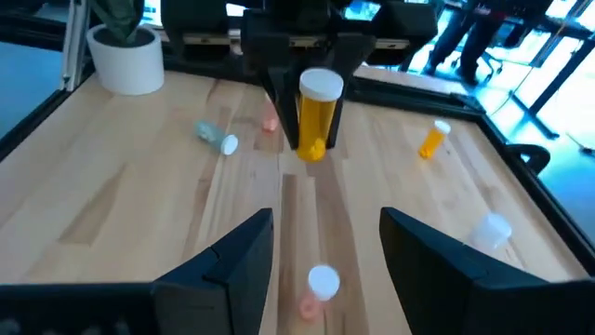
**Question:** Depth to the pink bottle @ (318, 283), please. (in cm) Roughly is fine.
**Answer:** The camera is 24 cm from the pink bottle @ (318, 283).

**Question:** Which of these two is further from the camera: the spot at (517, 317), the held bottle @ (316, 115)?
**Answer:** The held bottle @ (316, 115) is the farther one.

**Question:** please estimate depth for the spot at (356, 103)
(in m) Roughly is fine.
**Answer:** The depth is 0.58 m.

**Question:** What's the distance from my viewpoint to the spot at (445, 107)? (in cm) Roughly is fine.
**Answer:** It's 61 cm away.

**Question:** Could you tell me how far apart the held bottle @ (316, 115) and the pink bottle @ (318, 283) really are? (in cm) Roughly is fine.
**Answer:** It comes to 13 cm.

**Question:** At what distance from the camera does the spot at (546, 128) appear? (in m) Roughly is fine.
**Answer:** The camera is 2.64 m from the spot at (546, 128).

